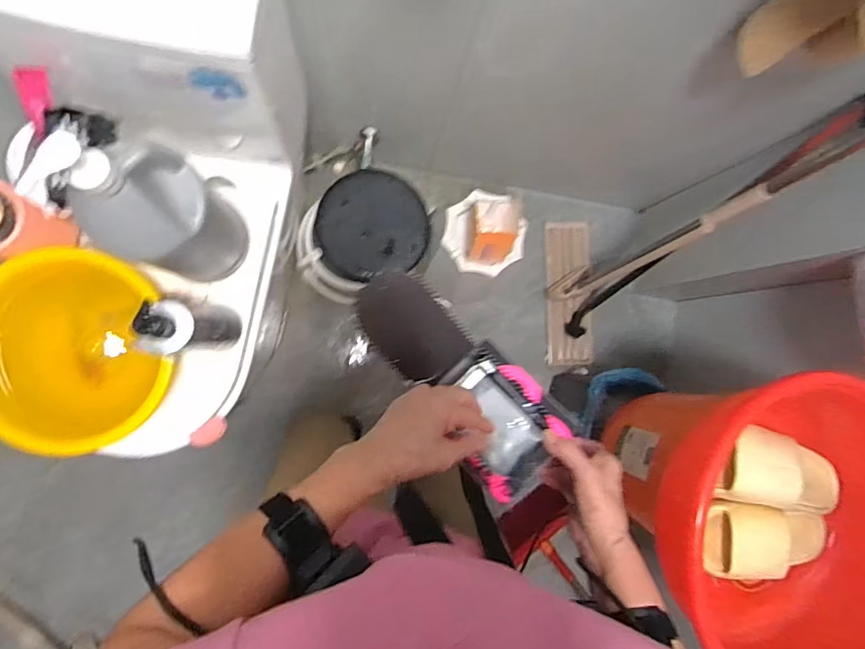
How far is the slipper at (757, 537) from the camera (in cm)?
71.0
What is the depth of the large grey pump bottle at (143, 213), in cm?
65.5
